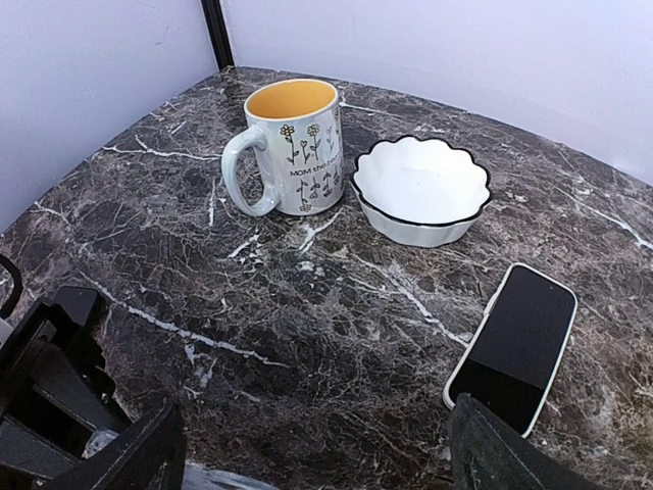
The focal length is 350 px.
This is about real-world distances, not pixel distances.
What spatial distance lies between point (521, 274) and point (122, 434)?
312mm

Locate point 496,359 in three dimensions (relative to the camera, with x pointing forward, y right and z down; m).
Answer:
(0.232, 0.136, 0.086)

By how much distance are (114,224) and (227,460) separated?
32.3 cm

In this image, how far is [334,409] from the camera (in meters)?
0.236

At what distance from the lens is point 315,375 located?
0.256 meters

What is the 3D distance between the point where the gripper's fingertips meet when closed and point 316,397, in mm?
162

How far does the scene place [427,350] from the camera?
0.258 metres

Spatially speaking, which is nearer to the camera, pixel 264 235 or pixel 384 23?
pixel 264 235

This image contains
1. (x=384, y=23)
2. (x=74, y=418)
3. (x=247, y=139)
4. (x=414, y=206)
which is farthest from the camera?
(x=384, y=23)

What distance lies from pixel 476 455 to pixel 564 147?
50.7cm

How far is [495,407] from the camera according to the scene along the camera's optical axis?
8.25 inches

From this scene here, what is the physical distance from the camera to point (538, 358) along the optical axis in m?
0.225

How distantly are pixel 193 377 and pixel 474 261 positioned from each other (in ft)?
0.887

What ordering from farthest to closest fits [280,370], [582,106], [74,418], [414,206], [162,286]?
[582,106]
[414,206]
[162,286]
[280,370]
[74,418]

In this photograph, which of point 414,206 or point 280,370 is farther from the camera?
point 414,206

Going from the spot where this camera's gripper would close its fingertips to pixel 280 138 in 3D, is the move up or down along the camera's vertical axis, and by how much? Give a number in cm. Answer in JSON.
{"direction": "up", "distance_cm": 14.3}

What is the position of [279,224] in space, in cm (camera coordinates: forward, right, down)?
(36.3, -3.9, -2.3)

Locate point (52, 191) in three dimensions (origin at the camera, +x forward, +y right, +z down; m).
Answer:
(0.481, -0.456, -0.094)

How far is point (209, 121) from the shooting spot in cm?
53.6

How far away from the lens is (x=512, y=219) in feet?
1.098

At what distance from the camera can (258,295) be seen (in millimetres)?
309

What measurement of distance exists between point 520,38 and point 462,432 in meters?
0.522

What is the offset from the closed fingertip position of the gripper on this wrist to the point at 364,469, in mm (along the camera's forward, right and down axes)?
(112, 32, 101)

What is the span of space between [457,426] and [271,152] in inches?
10.41

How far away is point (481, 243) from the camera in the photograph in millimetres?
319

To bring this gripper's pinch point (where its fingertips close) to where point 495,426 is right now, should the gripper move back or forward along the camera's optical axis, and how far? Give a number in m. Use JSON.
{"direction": "back", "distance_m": 0.021}
